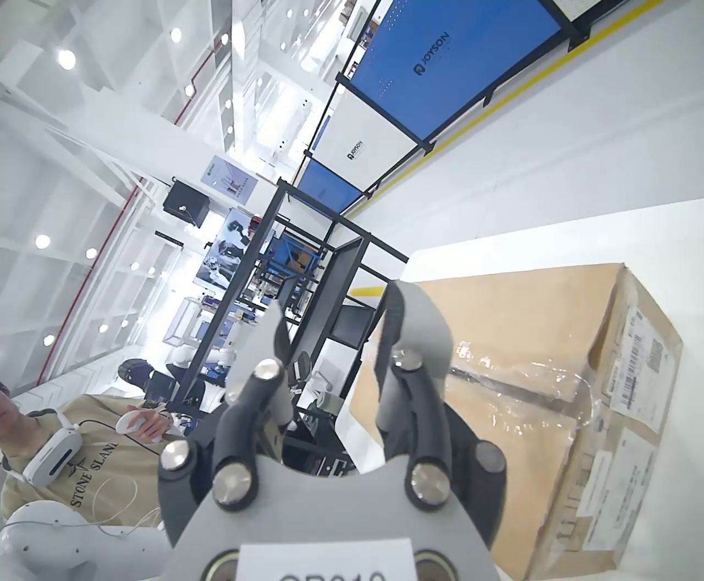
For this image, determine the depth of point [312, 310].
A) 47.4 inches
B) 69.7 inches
A
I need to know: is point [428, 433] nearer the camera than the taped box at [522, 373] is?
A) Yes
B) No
A
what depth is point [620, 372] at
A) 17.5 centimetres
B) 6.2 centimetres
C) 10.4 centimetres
A
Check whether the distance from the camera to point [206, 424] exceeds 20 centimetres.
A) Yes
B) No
B
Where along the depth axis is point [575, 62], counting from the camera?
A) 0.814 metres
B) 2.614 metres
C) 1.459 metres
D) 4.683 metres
C
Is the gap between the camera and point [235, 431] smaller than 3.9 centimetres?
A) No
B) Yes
A
